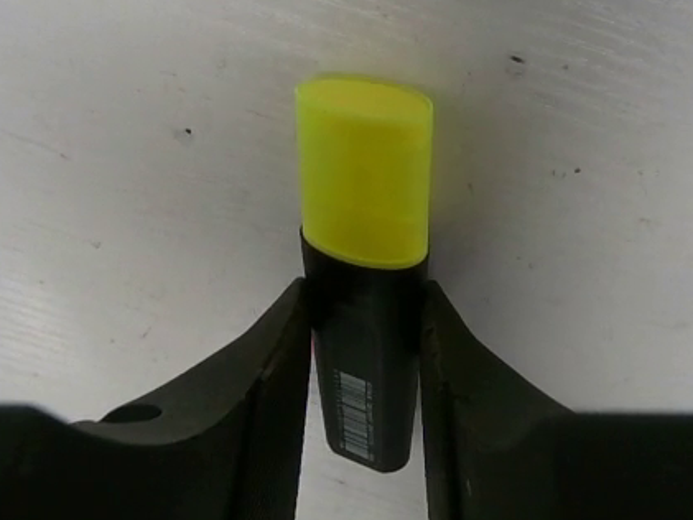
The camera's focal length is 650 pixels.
Operator: How far away does the surface at [451, 260] sit from the point where this was shot? Measure in cm. Format: JSON
Robot: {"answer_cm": 13.9}
Operator: Depth-wise, which is further back, the surface at [35, 232] or the surface at [69, 92]? Format: JSON
Robot: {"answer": "surface at [35, 232]"}
Operator: distance from camera to the surface at [134, 162]? Measure in cm. Format: JSON
Robot: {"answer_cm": 14.1}
Operator: How much is the distance from the surface at [134, 162] to the surface at [285, 446]? Measure in cm. Format: JSON
Robot: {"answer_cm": 7.2}
Operator: i need the depth for the surface at [124, 96]
Measure in cm. Format: JSON
Robot: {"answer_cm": 13.1}
Operator: The surface at [51, 359] — depth? Measure in cm. Format: JSON
Robot: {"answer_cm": 19.4}
Operator: How far are the surface at [451, 260] and the surface at [35, 232] from each other? Measure in cm. Format: JSON
Robot: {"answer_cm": 10.1}
Operator: If I'm looking through this camera, how far away is the surface at [285, 446]? Measure in cm. Format: JSON
Robot: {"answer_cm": 10.4}
